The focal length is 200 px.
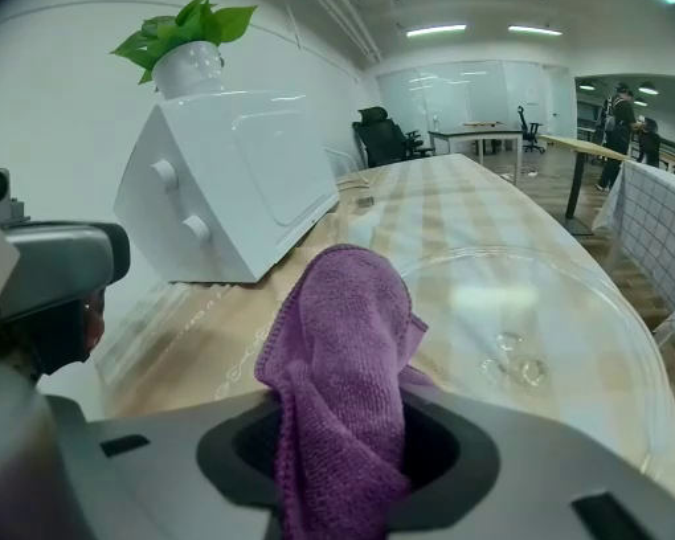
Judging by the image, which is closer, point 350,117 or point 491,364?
point 491,364

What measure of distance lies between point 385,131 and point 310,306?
2325 mm

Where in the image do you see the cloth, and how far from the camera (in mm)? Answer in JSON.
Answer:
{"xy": [335, 387], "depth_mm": 63}

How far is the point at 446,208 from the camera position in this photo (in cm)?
29.9

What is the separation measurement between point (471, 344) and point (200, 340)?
0.954 ft

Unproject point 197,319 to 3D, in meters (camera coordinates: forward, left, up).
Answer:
(0.256, 0.206, -0.070)

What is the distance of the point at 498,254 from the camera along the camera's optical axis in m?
0.18

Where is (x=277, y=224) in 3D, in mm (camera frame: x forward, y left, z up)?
(286, 88, 67)

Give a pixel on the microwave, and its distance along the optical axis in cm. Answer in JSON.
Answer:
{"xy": [237, 189], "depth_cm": 22.6}

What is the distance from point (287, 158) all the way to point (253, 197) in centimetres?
10.6

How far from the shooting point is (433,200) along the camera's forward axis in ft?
1.11

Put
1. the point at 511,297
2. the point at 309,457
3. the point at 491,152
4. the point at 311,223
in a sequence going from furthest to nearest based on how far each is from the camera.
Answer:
the point at 491,152
the point at 311,223
the point at 511,297
the point at 309,457

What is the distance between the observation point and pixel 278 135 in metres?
0.28

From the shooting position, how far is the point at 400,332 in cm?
7.8

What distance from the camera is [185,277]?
14.38 inches

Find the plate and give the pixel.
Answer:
(547, 336)

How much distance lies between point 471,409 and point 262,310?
0.741ft

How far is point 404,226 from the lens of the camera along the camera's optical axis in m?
0.29

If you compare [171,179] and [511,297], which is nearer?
[511,297]

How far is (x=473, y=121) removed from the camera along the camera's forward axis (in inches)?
147.38
